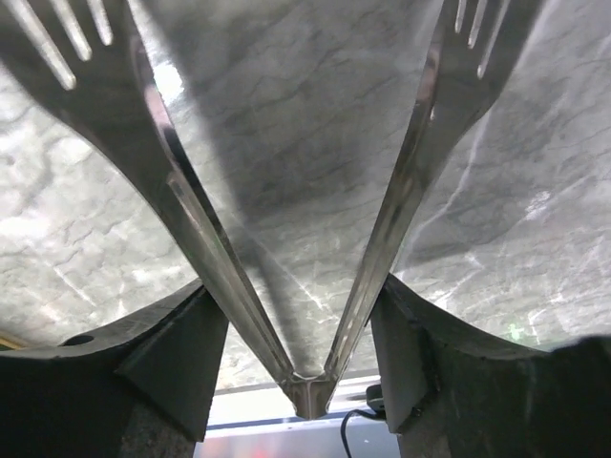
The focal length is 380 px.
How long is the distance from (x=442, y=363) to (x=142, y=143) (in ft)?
0.274

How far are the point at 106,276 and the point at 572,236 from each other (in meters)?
0.181

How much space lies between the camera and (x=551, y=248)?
13.7 cm

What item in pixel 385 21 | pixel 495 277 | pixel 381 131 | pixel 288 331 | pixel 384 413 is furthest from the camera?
pixel 384 413

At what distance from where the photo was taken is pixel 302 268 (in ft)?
0.490

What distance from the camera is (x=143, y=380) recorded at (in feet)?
0.241

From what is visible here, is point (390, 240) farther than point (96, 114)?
Yes

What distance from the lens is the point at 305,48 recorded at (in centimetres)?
8.5

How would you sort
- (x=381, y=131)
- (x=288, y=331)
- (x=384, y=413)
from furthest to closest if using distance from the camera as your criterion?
(x=384, y=413), (x=288, y=331), (x=381, y=131)

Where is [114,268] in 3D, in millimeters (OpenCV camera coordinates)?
(-81, 17, 152)

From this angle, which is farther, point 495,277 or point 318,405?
point 318,405

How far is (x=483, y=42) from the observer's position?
0.274 feet

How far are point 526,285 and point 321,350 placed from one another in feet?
0.355

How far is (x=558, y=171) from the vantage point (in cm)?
11.0

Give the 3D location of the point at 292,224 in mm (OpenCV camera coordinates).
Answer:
(-7, -1, 130)

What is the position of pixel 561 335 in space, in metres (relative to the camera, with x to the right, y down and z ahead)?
(0.126, 0.055, 0.188)

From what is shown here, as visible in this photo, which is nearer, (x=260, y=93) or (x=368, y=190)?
(x=260, y=93)

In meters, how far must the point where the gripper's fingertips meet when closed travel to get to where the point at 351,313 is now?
0.026

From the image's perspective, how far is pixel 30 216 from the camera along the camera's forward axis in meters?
0.130

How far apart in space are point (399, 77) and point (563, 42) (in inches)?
1.43

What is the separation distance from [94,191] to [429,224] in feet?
0.366

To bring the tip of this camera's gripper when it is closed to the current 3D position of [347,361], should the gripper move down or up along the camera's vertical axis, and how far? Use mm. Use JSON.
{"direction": "down", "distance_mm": 42}

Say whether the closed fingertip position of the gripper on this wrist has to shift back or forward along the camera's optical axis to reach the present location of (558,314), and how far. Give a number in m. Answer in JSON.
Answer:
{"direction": "forward", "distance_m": 0.024}

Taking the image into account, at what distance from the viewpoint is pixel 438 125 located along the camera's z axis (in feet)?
0.317

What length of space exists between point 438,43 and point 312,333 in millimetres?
147

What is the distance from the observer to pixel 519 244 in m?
0.135

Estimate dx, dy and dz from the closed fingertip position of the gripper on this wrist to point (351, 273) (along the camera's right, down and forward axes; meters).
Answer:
(0.021, 0.000, 0.002)
